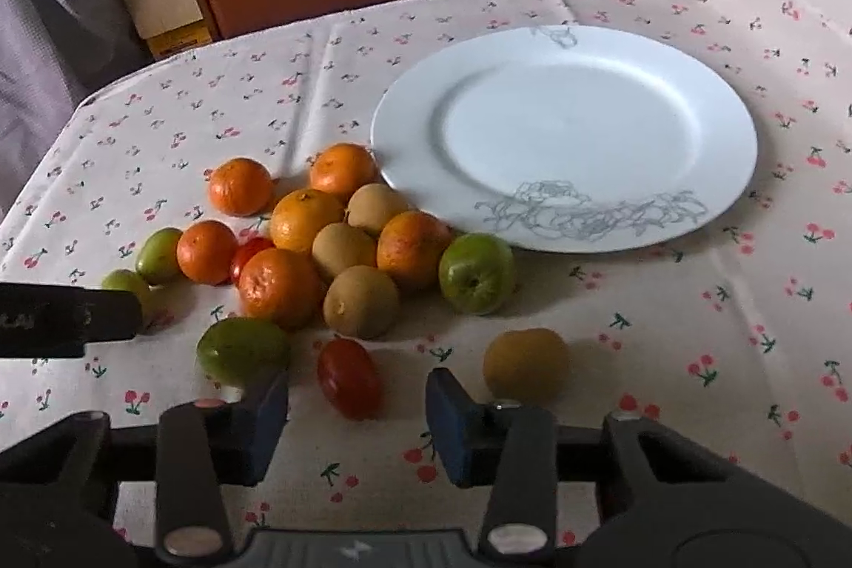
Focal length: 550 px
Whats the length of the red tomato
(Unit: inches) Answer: 1.2
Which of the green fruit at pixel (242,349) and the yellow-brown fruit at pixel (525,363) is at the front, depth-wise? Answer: yellow-brown fruit
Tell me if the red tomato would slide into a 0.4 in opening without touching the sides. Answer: No.
